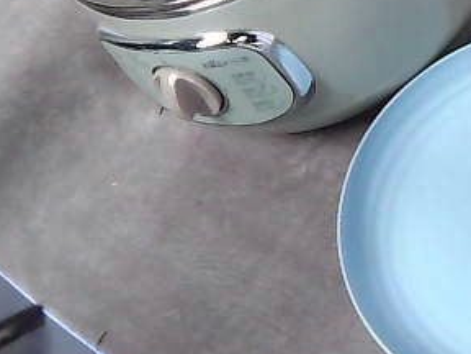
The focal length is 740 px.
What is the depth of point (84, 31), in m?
0.590
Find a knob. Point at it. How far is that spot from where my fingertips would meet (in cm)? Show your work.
Where the fingertips would meet: pixel (310, 325), depth ≈ 13.4 cm
Knob: pixel (187, 94), depth ≈ 38.5 cm
Forward = object depth - fingertip depth = 38.5 - 13.4 = 25.1 cm
Right of the fingertips ≈ -6.4 cm
Down from the fingertips ≈ -7.2 cm
Total distance = sqrt(forward^2 + right^2 + down^2) = sqrt(25.1^2 + (-6.4)^2 + (-7.2)^2) = 26.9 cm
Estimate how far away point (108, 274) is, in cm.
47.2
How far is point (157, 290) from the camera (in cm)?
45.0
